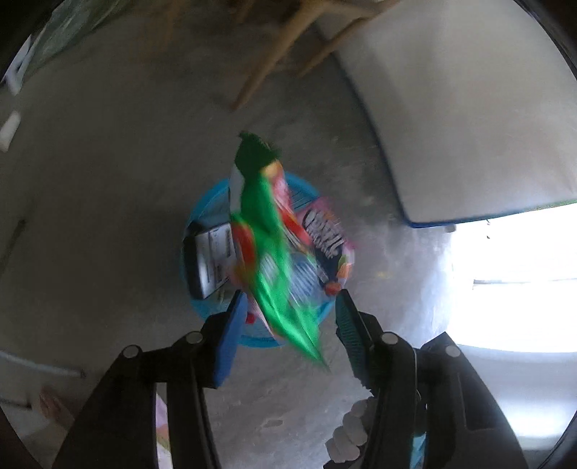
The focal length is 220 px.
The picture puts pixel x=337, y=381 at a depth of 65.5 centimetres.
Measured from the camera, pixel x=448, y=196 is 68.6 centimetres away.
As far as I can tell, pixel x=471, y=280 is 164.1 centimetres from the camera.
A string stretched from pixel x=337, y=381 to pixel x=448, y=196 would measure 80.3 centimetres.
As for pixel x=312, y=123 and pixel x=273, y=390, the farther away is pixel x=312, y=123.
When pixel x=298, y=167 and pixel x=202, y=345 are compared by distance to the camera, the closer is pixel x=202, y=345.
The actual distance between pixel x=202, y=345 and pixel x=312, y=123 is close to 71.4 centimetres.
